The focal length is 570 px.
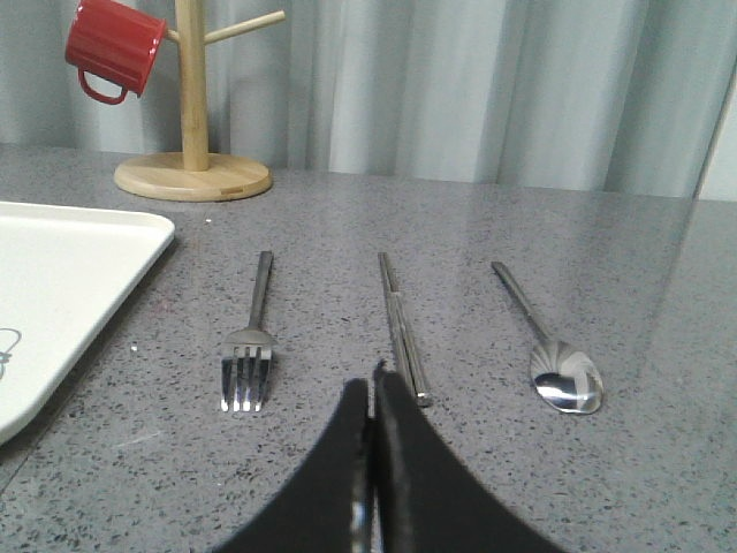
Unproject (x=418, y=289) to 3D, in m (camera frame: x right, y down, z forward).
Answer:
(0.037, 0.018, 0.392)

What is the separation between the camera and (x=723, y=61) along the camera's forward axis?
2.047 feet

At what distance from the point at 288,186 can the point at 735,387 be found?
427 mm

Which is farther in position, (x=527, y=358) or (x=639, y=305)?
(x=639, y=305)

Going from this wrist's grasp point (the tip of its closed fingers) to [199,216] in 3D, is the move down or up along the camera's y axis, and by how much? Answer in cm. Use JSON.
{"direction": "up", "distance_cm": 7.2}

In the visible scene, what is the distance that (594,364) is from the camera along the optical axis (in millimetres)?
324

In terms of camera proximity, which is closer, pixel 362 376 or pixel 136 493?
pixel 136 493

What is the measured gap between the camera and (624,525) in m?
0.218

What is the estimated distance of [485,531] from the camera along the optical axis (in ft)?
0.209

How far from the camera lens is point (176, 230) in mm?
453

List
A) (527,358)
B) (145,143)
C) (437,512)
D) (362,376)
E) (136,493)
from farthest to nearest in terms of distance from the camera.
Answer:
(145,143) → (527,358) → (362,376) → (136,493) → (437,512)

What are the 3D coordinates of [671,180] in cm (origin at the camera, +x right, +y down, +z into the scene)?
(36.7, -9.9, 68.4)

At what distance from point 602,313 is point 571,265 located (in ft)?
0.274

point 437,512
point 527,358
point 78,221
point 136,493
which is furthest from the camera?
point 78,221

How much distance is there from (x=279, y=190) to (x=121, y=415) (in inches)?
14.16

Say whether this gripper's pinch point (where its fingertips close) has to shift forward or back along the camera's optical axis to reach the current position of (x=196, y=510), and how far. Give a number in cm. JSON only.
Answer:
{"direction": "forward", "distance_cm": 9.0}

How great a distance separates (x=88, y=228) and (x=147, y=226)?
44 millimetres

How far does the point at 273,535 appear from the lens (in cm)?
6.5

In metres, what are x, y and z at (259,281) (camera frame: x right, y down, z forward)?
(-0.070, 0.012, 0.377)

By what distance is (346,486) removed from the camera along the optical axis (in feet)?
0.245

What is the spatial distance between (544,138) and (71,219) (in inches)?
19.87

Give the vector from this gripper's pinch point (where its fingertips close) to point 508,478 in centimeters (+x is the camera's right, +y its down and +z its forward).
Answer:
(5.6, 5.7, 11.8)

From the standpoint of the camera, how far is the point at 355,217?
0.525 meters

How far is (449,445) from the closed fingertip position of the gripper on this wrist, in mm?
146

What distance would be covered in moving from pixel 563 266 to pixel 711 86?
13.82 inches

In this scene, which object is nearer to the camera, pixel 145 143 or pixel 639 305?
pixel 639 305

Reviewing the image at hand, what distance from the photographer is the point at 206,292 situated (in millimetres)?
363
